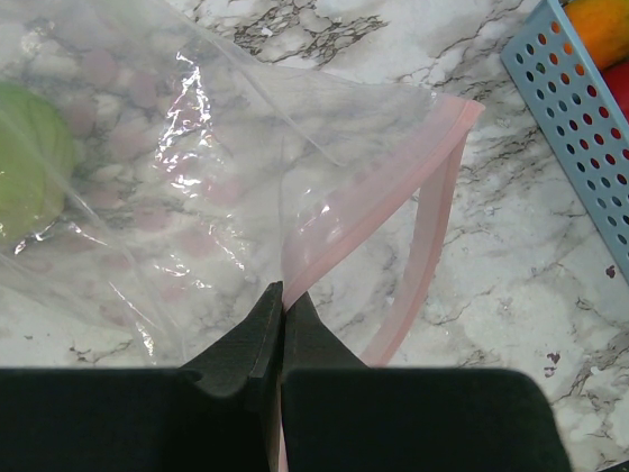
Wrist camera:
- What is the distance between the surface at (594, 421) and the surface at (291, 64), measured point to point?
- approximately 0.357 meters
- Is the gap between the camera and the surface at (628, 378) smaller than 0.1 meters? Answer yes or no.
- no
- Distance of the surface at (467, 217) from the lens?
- approximately 0.335 meters
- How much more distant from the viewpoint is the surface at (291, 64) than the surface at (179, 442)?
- approximately 0.296 meters
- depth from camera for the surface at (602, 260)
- approximately 0.338 meters
